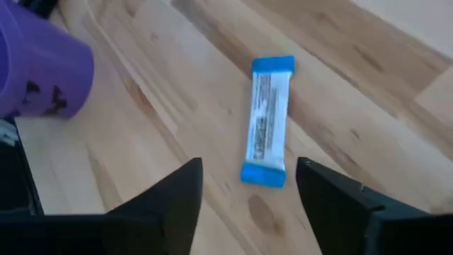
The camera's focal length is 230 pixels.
How far forward, along the gripper's axis, is the purple bucket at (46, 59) from the tips of the jaws, in inches? Round it.
6 in
how much left or right till im lined up with the purple bucket
Measure in inches. Round it.
Left 8 in
